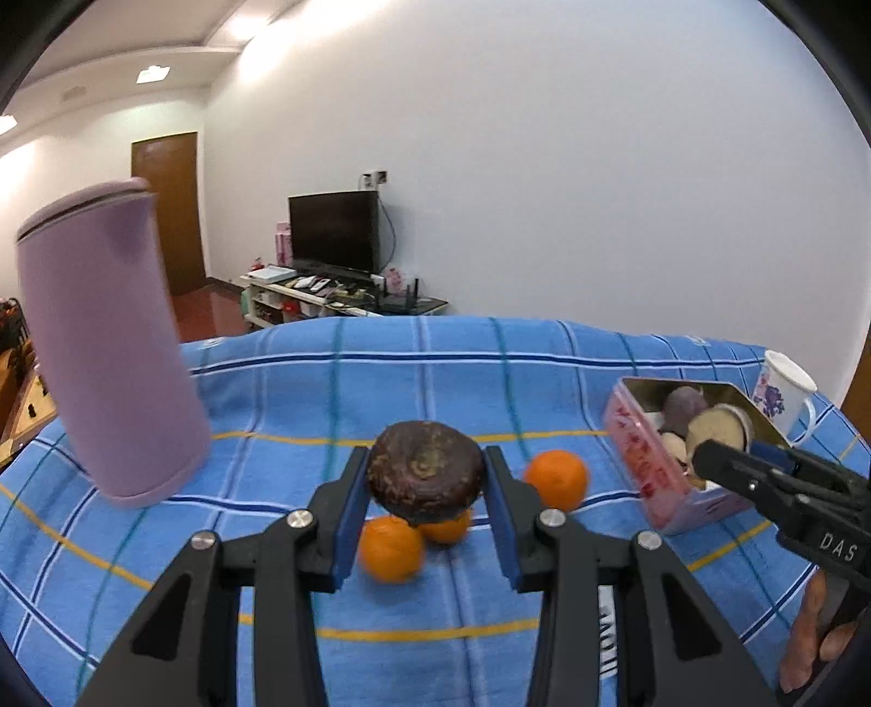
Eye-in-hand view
If the image were mistakenly rotated a full 360 degrees, which side of centre would the blue checked towel seen at column 292, row 396 land on, left or right?
Left.

Which way, left or right, is the wrong direction to pan the camera to centre the blue checked towel seen at column 292, row 396?
Right.

